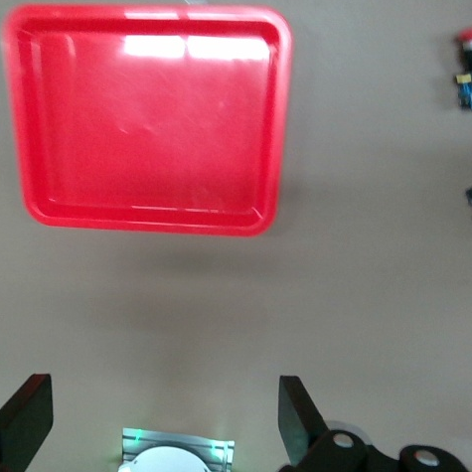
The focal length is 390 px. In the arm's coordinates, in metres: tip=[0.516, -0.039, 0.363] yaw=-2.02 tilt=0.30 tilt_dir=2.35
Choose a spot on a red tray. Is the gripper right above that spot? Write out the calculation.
Red tray: at (149, 108)
Spot straight below the gripper: (211, 183)
Gap right in the image: about -0.078 m
Gap up in the image: about 0.095 m
Image right, in the arm's axes = (cos(yaw), sin(yaw)) = (cos(-2.02), sin(-2.02)) = (-0.434, -0.901)
Image up, in the arm's axes = (-sin(yaw), cos(yaw)) = (0.901, -0.434)
Move = gap right * image right + gap up * image up = -0.078 * (-0.434, -0.901) + 0.095 * (0.901, -0.434) = (0.119, 0.029) m
Goal = tip + move = (0.516, -0.039) + (0.119, 0.029) = (0.635, -0.010) m
Distance to move = sqrt(0.119^2 + 0.029^2) = 0.122 m
Lined up (within 0.02 m)? 0.122 >= 0.02, so no
